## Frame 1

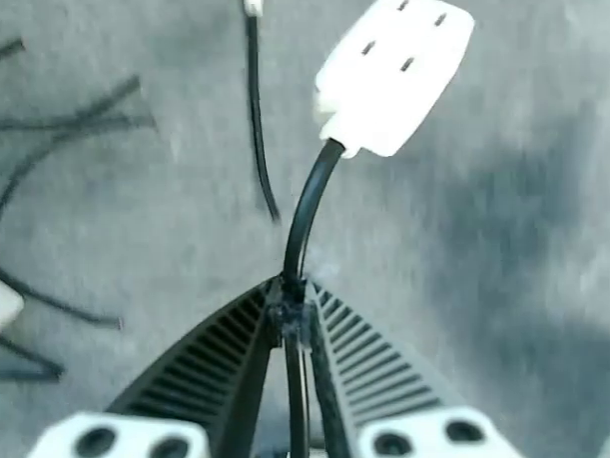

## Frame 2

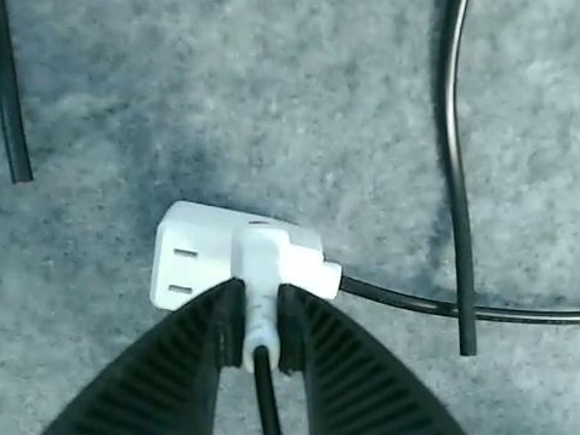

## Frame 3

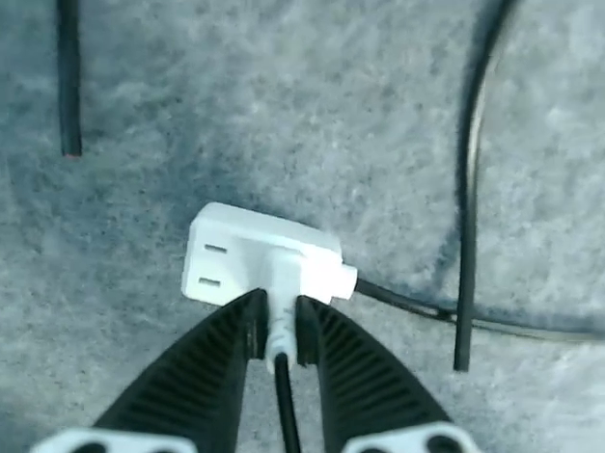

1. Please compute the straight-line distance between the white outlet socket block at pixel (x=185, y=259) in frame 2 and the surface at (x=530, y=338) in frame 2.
approx. 12 cm
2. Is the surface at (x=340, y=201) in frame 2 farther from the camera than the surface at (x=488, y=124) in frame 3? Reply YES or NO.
YES
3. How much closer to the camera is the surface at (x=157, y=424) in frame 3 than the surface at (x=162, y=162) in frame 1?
25 cm
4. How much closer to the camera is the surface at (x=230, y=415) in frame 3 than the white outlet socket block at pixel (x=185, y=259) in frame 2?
7 cm
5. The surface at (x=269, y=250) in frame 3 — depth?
approx. 15 cm
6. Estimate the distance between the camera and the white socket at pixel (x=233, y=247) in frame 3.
approx. 15 cm
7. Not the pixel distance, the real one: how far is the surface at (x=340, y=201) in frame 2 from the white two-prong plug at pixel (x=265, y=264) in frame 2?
approx. 4 cm
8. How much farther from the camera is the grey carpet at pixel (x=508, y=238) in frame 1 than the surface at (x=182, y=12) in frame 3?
13 cm
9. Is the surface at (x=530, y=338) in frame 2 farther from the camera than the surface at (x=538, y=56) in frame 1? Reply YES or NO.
NO
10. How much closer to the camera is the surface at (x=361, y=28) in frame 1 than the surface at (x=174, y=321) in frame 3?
4 cm
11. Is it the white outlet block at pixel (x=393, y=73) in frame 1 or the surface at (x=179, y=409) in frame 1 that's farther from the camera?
the white outlet block at pixel (x=393, y=73) in frame 1
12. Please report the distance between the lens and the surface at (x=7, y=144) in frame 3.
approx. 15 cm
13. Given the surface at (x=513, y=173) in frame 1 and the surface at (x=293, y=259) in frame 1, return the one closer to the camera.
the surface at (x=293, y=259) in frame 1
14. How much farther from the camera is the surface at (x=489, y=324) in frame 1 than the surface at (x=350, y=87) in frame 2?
11 cm
